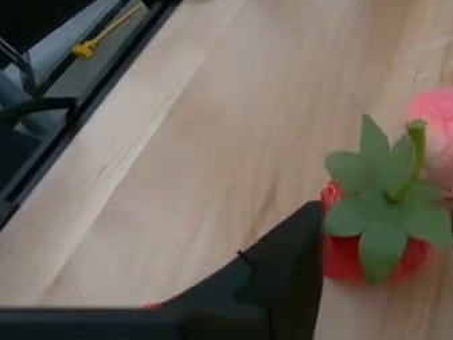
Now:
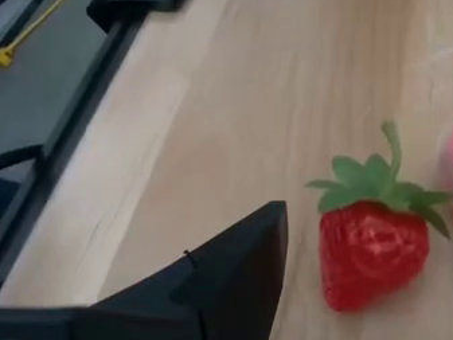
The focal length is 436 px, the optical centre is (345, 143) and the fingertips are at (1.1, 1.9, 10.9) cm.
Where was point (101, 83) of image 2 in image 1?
[134, 51]
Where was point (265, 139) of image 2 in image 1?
[259, 106]
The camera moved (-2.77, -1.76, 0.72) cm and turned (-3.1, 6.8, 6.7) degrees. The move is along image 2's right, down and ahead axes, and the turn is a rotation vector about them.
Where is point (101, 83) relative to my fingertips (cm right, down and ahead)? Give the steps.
Same point in image 1: (134, 51)
Lens distortion: small
Without the rotation = (134, 51) rotated by (3.1, -6.8, -6.7) degrees = (51, 49)
Shift in x = 51 - 101 = -50 px
Pixels from centre = 51 - 345 = -294 px
Depth = (focal length × move right - pixels from centre × move ahead) / shift = (436 × (-2.77) - (-294) × 0.72) / (-50) = (-1207.72 - (-211.68)) / (-50) = -996.04 / (-50) = 19.9 cm
Right of the camera = (x - centre x) × depth / focal length = (101 - 345) × 19.9 / 436 = -11.1 cm
Down from the camera = (y - centre y) × depth / focal length = (83 - 143) × 19.9 / 436 = -2.7 cm
From the fingertips = (right, down, depth) - fingertips = (-11.1, -2.7, 19.9) - (1.1, 1.9, 10.9) = (-12.2, -4.6, 9.0) cm
Between the fingers? no
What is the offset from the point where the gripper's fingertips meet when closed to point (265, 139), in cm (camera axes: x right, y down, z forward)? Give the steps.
Same point in image 1: (259, 106)
Lens distortion: small
Without the rotation = (259, 106) rotated by (3.1, -6.8, -6.7) degrees = (198, 94)
Shift in x = 198 - 265 = -67 px
Pixels from centre = 198 - 345 = -147 px
Depth = (focal length × move right - pixels from centre × move ahead) / shift = (436 × (-2.77) - (-147) × 0.72) / (-67) = (-1207.72 - (-105.84)) / (-67) = -1101.88 / (-67) = 16.4 cm
Right of the camera = (x - centre x) × depth / focal length = (265 - 345) × 16.4 / 436 = -3.0 cm
Down from the camera = (y - centre y) × depth / focal length = (139 - 143) × 16.4 / 436 = -0.2 cm
From the fingertips = (right, down, depth) - fingertips = (-3.0, -0.2, 16.4) - (1.1, 1.9, 10.9) = (-4.1, -2.1, 5.5) cm
Between the fingers? no
